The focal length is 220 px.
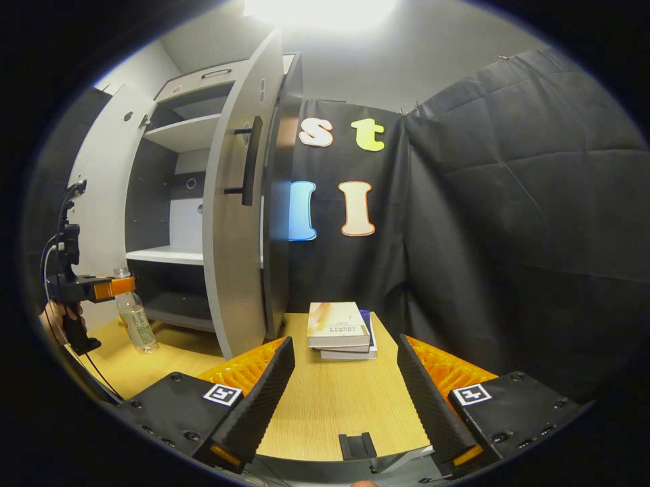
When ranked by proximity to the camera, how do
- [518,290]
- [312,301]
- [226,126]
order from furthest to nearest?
[312,301]
[518,290]
[226,126]

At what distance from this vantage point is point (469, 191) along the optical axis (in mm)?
659

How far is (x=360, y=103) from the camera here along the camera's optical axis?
1.11m

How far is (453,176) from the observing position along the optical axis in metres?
0.73

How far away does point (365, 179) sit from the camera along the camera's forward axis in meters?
1.03

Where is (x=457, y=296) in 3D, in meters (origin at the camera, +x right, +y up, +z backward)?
(0.512, -0.236, -0.700)

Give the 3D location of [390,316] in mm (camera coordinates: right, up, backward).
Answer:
(333, -433, -1020)

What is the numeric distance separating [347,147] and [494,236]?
0.85 meters

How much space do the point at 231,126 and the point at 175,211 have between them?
65.7 centimetres

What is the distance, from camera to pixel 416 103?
3.439ft

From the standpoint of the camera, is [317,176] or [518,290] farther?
[317,176]

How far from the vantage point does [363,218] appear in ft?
3.31

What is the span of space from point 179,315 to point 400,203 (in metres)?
1.12

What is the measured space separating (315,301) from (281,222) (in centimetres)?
51.1

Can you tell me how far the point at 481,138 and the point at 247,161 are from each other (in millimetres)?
830

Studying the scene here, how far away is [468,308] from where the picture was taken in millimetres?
641

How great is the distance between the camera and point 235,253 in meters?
0.32

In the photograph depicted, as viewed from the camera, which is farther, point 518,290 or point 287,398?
point 518,290

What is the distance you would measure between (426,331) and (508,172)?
82.8 centimetres

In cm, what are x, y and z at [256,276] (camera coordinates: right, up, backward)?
(-14.6, -7.7, -43.4)

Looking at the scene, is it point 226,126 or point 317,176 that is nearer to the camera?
point 226,126

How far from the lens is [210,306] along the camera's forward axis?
0.24 m

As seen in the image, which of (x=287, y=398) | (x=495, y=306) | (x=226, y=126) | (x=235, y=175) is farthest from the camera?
(x=495, y=306)
